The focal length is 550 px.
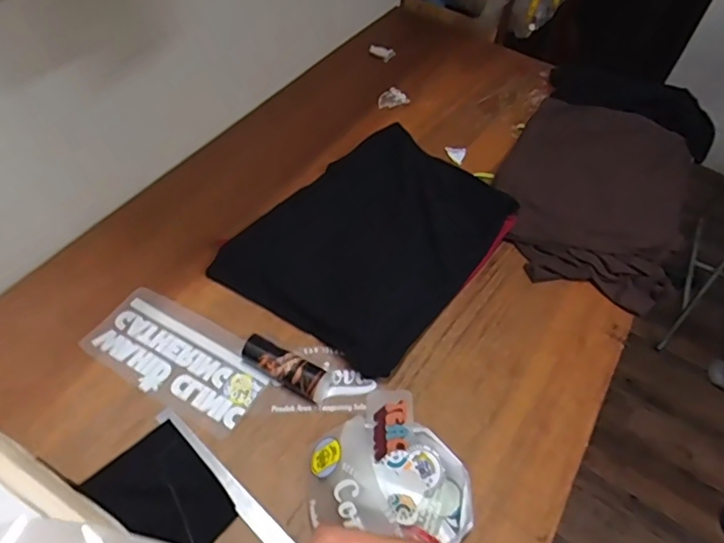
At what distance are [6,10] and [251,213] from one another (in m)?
0.470

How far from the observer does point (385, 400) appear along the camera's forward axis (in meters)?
0.773

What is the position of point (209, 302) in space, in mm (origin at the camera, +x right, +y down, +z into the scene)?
(-256, 53, 927)

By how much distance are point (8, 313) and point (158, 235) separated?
0.263 meters

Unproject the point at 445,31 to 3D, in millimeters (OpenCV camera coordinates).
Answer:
(232, -663, 1533)

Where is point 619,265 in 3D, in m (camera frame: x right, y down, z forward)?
(0.485, -0.012, 1.045)

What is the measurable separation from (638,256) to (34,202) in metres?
1.079

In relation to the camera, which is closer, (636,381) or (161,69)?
(161,69)

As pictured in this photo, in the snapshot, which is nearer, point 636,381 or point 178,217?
point 178,217

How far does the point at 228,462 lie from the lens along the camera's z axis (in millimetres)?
761

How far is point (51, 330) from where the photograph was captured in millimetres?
870

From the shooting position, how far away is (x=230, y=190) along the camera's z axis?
1030 millimetres

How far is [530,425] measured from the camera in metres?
0.846

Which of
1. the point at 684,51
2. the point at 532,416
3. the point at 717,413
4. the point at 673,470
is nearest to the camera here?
the point at 532,416

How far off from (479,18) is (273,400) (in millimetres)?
1174

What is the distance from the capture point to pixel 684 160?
1.285 m

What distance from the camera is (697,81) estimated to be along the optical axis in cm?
234.9

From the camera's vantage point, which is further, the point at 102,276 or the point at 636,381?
the point at 636,381

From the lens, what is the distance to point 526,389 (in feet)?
2.909

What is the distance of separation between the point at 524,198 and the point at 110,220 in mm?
799

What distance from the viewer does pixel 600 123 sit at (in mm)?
1265

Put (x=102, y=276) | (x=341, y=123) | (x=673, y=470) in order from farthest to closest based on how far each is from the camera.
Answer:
(x=673, y=470), (x=341, y=123), (x=102, y=276)

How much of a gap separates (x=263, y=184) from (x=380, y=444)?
0.542m
